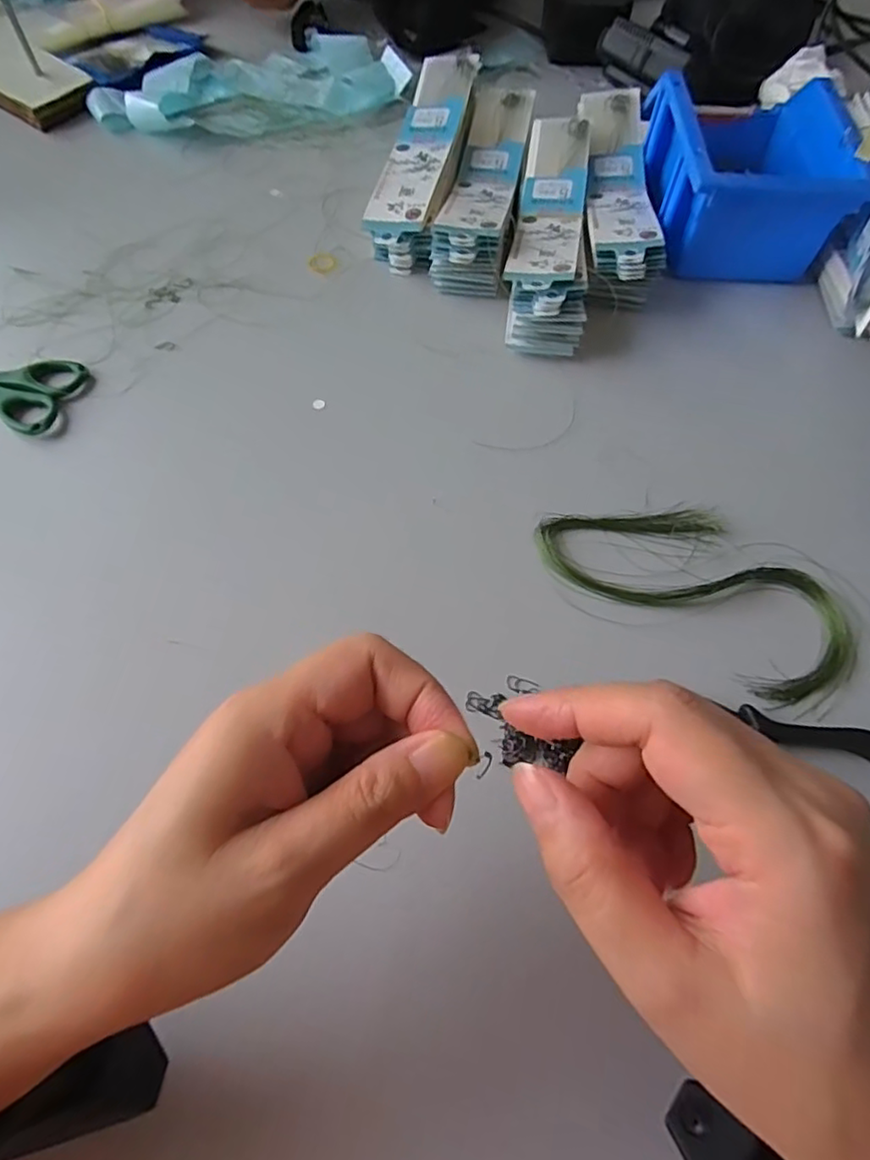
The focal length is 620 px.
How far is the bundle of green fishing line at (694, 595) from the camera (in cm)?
35.2
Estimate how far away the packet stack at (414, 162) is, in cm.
48.1
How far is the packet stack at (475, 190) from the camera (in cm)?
47.6
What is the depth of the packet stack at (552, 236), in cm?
45.5
